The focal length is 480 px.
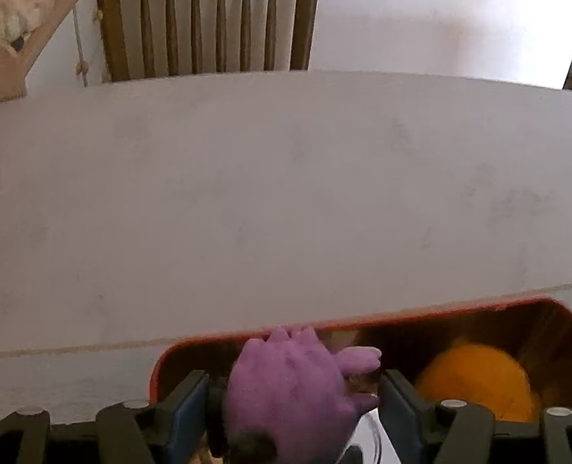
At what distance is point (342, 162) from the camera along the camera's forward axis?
14.59 inches

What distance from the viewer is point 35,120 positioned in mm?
409

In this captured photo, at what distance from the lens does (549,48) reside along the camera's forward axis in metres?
1.210

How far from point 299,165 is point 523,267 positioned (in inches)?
7.02

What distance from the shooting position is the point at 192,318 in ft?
0.846

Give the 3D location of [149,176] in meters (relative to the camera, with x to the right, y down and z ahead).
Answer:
(-0.101, -0.041, 0.348)

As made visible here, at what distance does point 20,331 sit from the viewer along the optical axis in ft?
0.796

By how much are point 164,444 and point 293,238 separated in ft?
0.731

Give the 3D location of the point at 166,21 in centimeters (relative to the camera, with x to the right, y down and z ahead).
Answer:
(-25.4, -45.2, 94.8)

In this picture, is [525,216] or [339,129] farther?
[339,129]

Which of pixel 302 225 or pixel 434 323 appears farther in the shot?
pixel 302 225

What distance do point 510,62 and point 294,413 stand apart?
137.8 cm

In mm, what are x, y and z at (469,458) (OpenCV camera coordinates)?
(32, 39, 74)

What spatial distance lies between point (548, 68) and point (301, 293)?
1366 millimetres

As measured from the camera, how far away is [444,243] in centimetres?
31.1

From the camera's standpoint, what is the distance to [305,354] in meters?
0.143

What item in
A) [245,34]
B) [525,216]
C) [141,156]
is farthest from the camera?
[245,34]

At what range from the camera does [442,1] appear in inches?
42.43

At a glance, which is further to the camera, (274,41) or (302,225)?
(274,41)

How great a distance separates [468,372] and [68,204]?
0.922ft

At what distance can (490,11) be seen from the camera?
1.111 meters

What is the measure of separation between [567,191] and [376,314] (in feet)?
0.766

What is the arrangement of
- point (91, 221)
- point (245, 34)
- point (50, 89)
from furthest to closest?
point (245, 34) → point (50, 89) → point (91, 221)
